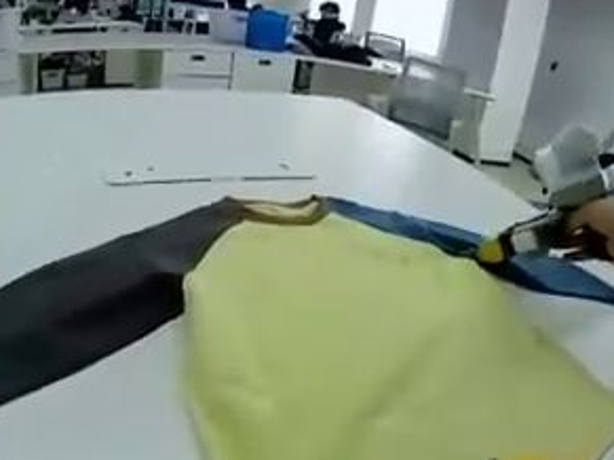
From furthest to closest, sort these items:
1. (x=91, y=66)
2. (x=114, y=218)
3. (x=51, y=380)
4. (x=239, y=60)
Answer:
1. (x=91, y=66)
2. (x=239, y=60)
3. (x=114, y=218)
4. (x=51, y=380)

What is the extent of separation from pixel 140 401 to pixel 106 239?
0.666 ft

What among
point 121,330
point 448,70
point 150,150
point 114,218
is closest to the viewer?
point 121,330

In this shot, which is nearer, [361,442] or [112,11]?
[361,442]

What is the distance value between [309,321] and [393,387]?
8.5 cm

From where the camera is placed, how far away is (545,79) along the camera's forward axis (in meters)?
4.722

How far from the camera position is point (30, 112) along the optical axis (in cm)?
75.1

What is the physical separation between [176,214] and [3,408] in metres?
0.291

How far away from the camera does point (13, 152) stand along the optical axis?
0.555m

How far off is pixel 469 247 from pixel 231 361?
1.161ft

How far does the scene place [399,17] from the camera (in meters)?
5.821

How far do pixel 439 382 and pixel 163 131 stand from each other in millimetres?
609

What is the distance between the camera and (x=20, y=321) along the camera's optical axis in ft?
0.886

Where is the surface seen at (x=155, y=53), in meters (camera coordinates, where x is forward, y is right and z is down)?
(2.312, -0.827, -1.032)

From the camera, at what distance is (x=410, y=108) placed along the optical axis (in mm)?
2905

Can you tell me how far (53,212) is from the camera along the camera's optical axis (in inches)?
16.70

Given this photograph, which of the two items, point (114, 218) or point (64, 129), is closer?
point (114, 218)

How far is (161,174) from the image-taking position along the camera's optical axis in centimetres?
55.5

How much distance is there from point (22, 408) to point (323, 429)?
7.40 inches

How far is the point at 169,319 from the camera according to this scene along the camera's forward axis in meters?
0.317

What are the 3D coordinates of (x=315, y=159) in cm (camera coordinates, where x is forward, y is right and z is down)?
(72.5, 1.5, -11.6)

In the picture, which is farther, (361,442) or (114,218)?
(114,218)

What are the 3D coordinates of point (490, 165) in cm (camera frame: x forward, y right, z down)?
(444.4, 196.7, -70.9)
